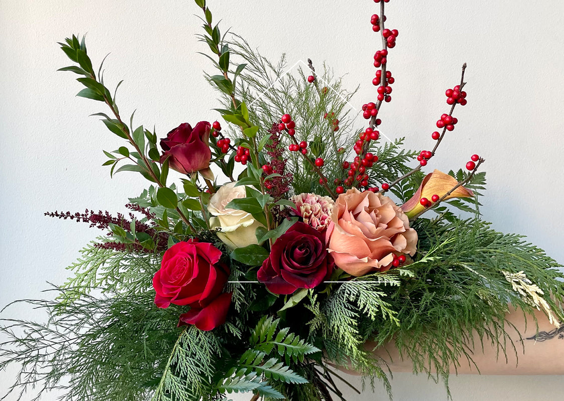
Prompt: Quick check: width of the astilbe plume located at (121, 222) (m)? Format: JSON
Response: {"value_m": 0.051}

